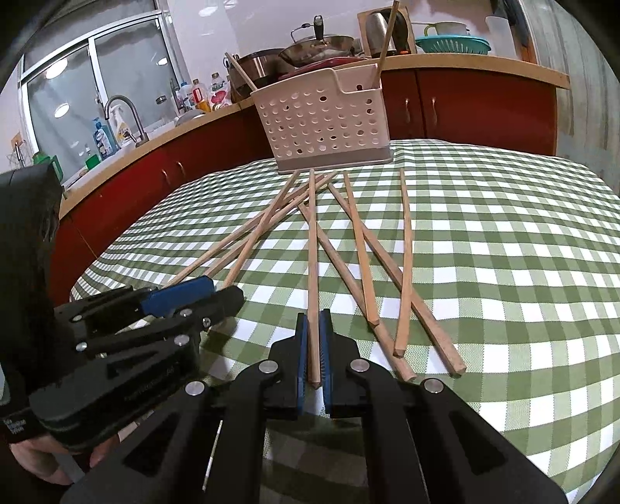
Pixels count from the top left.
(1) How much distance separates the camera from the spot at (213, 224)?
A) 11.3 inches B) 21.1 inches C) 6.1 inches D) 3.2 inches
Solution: A
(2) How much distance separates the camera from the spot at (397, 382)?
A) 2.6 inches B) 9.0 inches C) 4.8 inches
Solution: A
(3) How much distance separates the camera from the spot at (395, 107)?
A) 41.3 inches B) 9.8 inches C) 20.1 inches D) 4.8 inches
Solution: C
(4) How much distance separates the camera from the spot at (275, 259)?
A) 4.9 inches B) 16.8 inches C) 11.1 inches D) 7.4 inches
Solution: D
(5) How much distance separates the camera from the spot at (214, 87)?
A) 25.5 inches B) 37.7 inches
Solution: B
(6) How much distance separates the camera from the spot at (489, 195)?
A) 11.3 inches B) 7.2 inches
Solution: B
